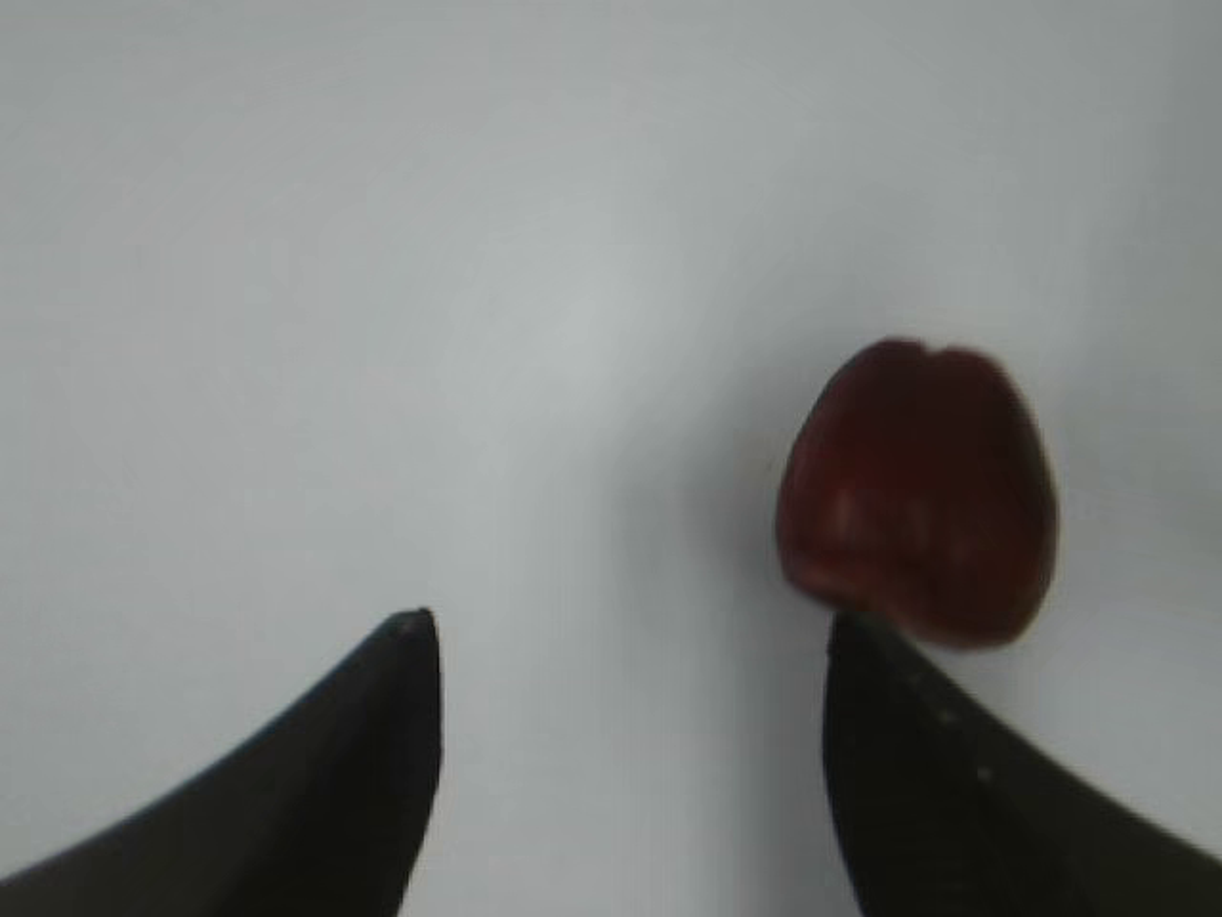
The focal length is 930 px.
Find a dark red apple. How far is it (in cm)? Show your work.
Location: (921, 495)
Edge pixels: (796, 440), (1057, 534)
Span in pixels = sqrt((1057 - 796)**2 + (534 - 440)**2) = 277 px
Actual span ~ 7.3 cm
Depth = focal length * actual span / span in pixels = 930 * 7.3 / 277 = 24.5 cm
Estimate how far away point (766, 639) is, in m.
0.301
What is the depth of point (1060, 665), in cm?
29.1
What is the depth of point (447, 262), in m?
0.305
